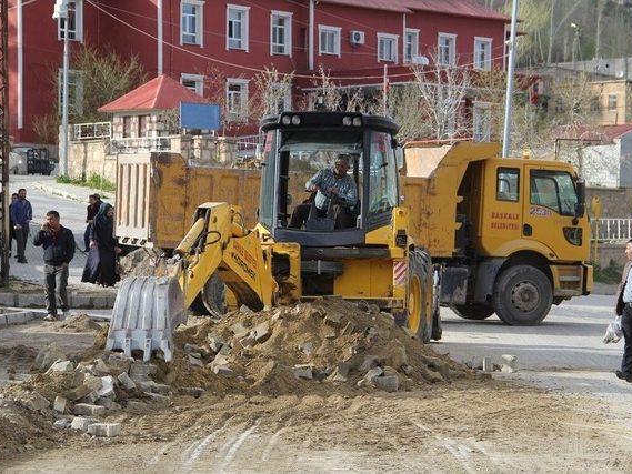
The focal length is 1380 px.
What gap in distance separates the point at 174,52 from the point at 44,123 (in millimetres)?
6985

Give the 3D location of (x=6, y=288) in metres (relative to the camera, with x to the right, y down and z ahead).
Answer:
(-5.65, 0.93, 25.24)

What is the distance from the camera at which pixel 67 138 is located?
2058 inches

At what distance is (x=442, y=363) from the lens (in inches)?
604

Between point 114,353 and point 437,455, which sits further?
point 114,353

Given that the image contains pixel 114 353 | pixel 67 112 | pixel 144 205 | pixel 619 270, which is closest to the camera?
pixel 114 353

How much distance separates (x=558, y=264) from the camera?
2438 centimetres

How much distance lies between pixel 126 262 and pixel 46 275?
3887 millimetres

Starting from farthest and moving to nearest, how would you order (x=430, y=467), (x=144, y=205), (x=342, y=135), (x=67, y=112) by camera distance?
(x=67, y=112)
(x=144, y=205)
(x=342, y=135)
(x=430, y=467)

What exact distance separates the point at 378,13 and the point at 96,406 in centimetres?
6090

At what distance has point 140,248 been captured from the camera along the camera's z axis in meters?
24.4

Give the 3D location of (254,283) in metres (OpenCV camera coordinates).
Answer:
(-0.69, 0.53, 15.65)

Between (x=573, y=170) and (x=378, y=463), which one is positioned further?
(x=573, y=170)

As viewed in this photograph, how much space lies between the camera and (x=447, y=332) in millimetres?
21957

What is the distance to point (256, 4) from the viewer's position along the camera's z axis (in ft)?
217

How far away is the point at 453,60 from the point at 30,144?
2498cm

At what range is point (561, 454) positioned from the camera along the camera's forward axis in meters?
10.7

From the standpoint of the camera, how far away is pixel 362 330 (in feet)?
50.1

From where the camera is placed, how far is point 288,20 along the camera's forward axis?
67884mm

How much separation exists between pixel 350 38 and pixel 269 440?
59.9 metres

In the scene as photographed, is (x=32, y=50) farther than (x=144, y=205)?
Yes

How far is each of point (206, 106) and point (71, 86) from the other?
523 inches

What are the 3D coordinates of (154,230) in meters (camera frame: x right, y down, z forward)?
(-2.68, -0.11, 23.05)
